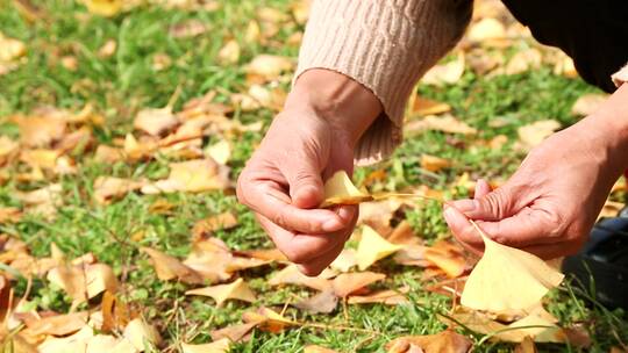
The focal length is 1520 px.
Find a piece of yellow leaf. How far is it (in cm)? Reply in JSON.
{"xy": [507, 279], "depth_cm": 98.3}
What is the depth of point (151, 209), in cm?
147.2
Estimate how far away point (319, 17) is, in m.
1.264
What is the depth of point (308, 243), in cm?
108.2
